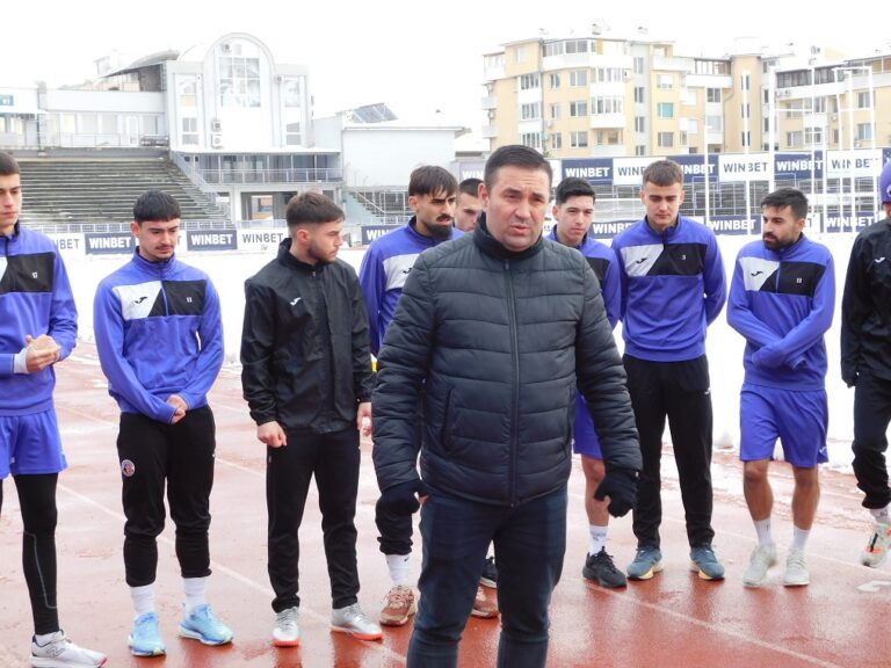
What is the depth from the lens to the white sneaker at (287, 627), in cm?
602.8
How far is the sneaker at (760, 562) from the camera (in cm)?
677.1
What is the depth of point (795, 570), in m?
6.71
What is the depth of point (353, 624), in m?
6.02
